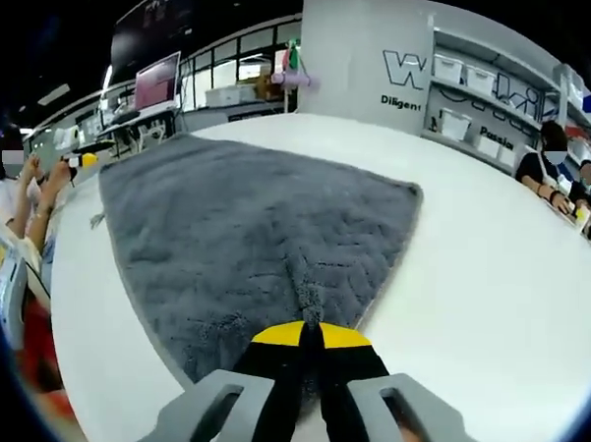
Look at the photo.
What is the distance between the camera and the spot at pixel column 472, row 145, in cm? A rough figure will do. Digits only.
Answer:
139
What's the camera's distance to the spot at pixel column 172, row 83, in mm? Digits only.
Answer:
588
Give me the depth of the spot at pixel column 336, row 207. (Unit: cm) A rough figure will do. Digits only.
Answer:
21
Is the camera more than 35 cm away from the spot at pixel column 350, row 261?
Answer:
no
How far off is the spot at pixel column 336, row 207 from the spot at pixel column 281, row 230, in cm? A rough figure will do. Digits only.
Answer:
6
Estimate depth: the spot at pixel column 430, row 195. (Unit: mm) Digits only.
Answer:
266
